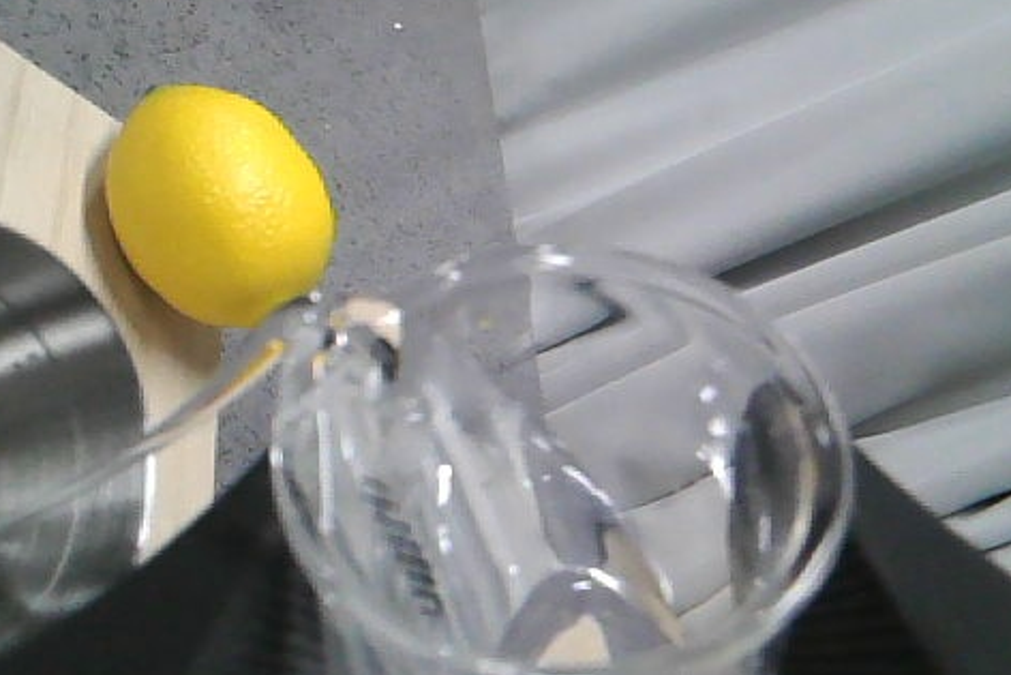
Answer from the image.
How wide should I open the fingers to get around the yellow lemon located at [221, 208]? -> Probably around 6.4 cm.
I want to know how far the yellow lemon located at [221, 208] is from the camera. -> Estimated at 32.4 cm.
